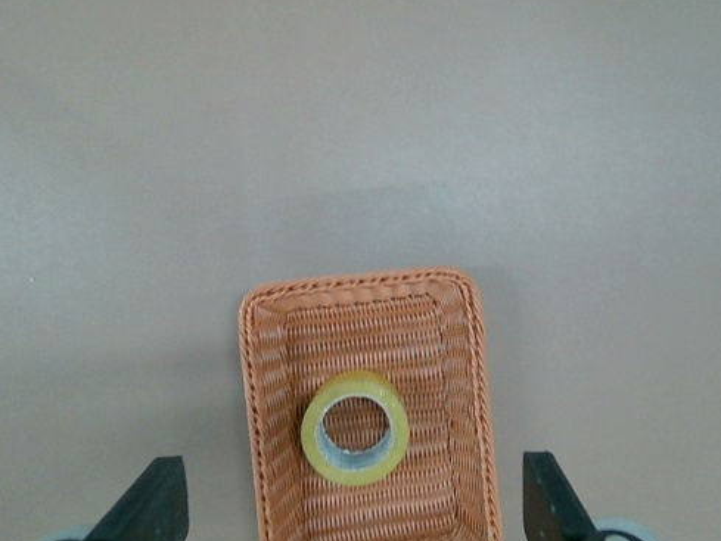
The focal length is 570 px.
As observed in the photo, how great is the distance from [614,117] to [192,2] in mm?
484

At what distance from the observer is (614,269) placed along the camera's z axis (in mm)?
619

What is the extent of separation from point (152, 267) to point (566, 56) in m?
0.515

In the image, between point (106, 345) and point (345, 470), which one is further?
point (106, 345)

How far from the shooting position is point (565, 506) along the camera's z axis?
118mm

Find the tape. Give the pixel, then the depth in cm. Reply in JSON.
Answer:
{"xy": [356, 475], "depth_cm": 60.4}

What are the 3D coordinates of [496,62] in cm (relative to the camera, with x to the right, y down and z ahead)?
(15.0, -23.0, 61.6)

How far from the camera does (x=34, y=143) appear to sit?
2.119 feet

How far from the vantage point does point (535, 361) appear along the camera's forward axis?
0.628 meters

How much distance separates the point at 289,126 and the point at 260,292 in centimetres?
18.8

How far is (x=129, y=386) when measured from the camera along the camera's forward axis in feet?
2.137

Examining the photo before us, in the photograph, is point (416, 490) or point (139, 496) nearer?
point (139, 496)

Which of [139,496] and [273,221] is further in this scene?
[273,221]

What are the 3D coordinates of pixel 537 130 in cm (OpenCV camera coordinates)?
(19.6, -15.5, 61.7)

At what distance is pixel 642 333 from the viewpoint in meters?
0.620

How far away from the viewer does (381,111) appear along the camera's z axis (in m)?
0.625

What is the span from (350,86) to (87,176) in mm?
307

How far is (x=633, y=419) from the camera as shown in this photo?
62.5cm

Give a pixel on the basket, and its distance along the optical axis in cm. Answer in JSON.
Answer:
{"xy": [363, 282], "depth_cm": 58.5}
